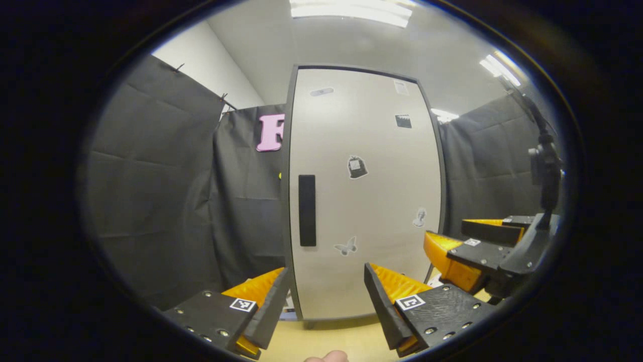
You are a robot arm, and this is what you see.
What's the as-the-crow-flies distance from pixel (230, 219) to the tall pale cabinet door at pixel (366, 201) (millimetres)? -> roughly 919 mm
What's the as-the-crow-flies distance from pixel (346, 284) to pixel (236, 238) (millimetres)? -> roughly 839 mm
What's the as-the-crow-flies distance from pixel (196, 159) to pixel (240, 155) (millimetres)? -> roughly 327 mm
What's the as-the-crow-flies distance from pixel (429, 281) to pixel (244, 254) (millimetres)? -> roughly 1084 mm
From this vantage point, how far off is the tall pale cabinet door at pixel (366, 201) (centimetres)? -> roughly 33.8 cm
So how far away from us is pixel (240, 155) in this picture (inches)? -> roughly 39.8 in
